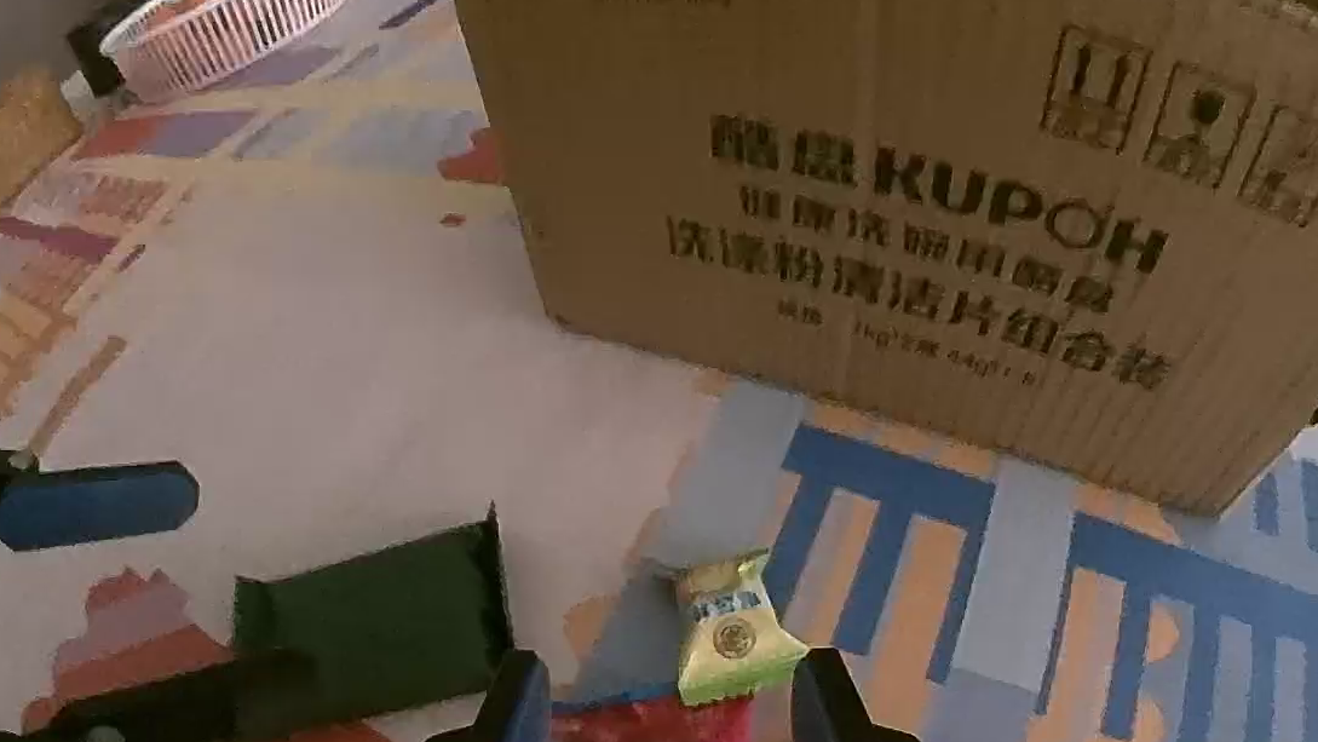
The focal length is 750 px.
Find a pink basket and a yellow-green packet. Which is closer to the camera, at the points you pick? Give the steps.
Pink basket: at (172, 46), depth ~ 43.2 cm
Yellow-green packet: at (736, 648), depth ~ 16.3 cm
Comparison: 16.3 < 43.2
Closer to the camera: yellow-green packet
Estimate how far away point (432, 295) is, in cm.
26.8
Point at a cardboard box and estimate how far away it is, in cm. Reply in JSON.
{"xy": [1032, 150], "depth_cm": 12.2}
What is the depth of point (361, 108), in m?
0.379
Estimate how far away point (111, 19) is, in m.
0.522
